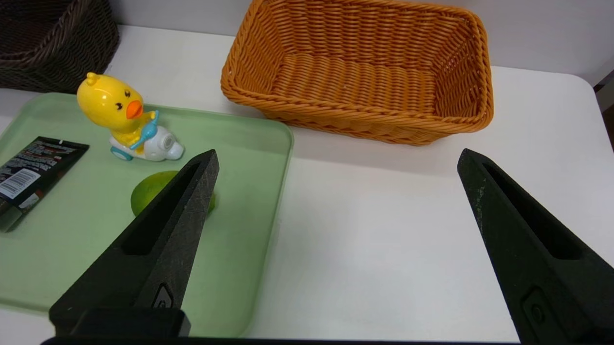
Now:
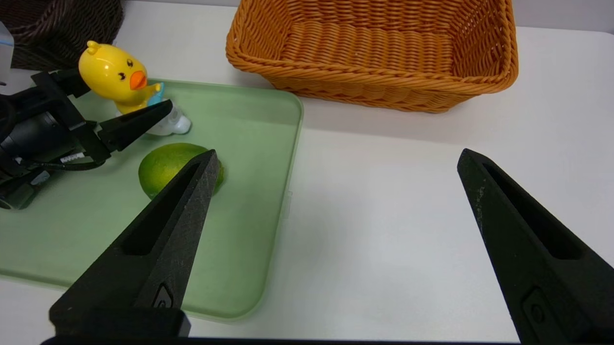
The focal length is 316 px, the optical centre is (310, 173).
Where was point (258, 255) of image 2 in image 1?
[246, 282]
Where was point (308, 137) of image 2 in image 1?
[298, 166]
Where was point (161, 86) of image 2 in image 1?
[156, 114]
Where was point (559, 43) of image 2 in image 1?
[532, 83]
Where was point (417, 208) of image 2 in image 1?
[400, 238]
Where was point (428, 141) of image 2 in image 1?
[412, 173]
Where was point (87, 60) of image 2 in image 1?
[85, 90]
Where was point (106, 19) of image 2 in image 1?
[103, 44]
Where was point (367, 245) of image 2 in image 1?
[353, 273]
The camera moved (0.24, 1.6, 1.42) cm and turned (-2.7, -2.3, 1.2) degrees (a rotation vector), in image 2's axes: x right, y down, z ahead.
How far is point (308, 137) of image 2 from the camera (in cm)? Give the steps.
Same point in image 1: (298, 166)
Lens distortion: small
Corrected for the turn = (298, 166) rotated by (2.7, 2.3, -1.2) degrees = (310, 151)
Parallax in y = 151 - 137 = 14 px
Pixels from centre = 151 - 173 = -22 px
Depth = (focal length · move down - pixels from centre · move ahead) / parallax = (316 · 1.6 - (-22) · 1.42) / 14 = (505.6 - (-31.24)) / 14 = 536.84 / 14 = 38.3 cm
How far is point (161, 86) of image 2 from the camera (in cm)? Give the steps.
Same point in image 1: (156, 114)
Lens distortion: small
Corrected for the turn = (156, 114) rotated by (2.7, 2.3, -1.2) degrees = (169, 103)
Parallax in y = 103 - 86 = 17 px
Pixels from centre = 103 - 173 = -70 px
Depth = (focal length · move down - pixels from centre · move ahead) / parallax = (316 · 1.6 - (-70) · 1.42) / 17 = (505.6 - (-99.4)) / 17 = 605 / 17 = 35.6 cm
